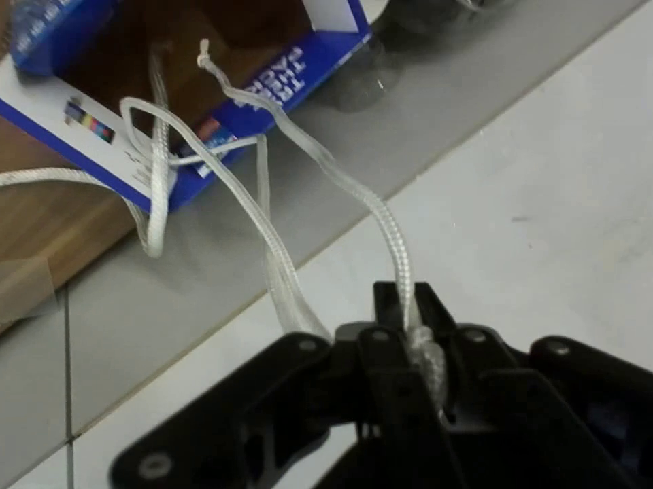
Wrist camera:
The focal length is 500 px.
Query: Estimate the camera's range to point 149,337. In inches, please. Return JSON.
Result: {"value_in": 21.7}
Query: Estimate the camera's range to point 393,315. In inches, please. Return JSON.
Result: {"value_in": 5.6}
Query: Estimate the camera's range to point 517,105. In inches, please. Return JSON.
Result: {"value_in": 20.0}
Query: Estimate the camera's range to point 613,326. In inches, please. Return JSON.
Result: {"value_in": 13.1}
